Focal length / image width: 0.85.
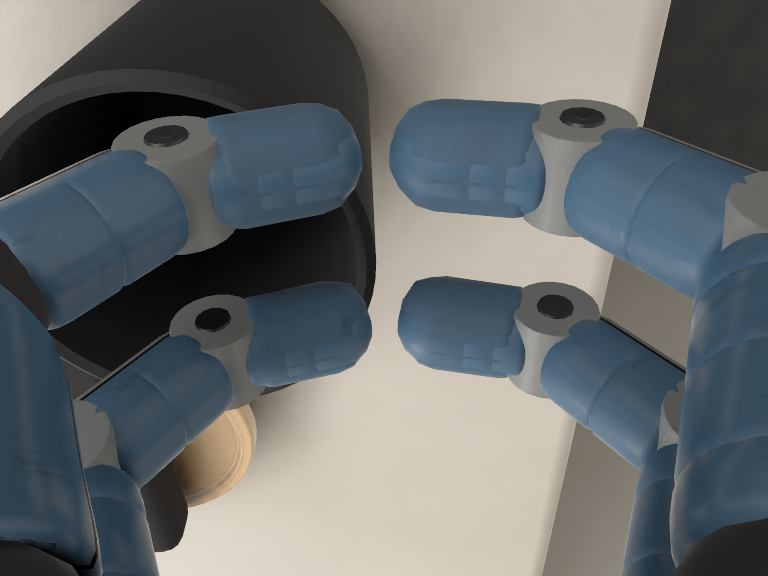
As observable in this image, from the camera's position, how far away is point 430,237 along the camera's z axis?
0.819 feet

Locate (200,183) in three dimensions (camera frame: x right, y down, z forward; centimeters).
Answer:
(-2.7, -1.5, 9.7)

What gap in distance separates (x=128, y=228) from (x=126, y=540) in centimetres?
4.2

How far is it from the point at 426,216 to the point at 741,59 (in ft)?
3.060

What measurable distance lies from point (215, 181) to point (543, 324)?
0.062m

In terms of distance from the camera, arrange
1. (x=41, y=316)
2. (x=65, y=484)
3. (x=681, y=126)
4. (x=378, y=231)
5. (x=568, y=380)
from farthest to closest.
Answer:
(x=681, y=126) > (x=378, y=231) > (x=568, y=380) > (x=41, y=316) > (x=65, y=484)

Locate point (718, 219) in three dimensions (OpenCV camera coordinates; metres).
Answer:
(0.041, -0.008, 0.080)

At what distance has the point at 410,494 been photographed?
34.9 cm

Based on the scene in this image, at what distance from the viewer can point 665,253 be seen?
8.5 cm

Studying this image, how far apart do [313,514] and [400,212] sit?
19.5 centimetres

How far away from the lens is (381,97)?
0.216 metres

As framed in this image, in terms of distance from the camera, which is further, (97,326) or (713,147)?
(713,147)

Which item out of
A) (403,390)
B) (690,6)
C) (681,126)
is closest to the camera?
(403,390)

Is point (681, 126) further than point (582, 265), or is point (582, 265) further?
point (681, 126)

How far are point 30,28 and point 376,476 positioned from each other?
247 mm

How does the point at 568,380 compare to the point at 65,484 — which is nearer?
the point at 65,484

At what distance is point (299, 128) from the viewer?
0.101m

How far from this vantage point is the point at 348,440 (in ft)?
1.053

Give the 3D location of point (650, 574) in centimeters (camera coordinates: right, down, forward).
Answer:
(3.3, 3.6, 8.2)

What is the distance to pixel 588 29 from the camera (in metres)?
0.204

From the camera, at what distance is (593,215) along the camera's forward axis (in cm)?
9.3

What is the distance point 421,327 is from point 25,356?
7.3 cm

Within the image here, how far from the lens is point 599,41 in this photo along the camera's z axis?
20.6 centimetres
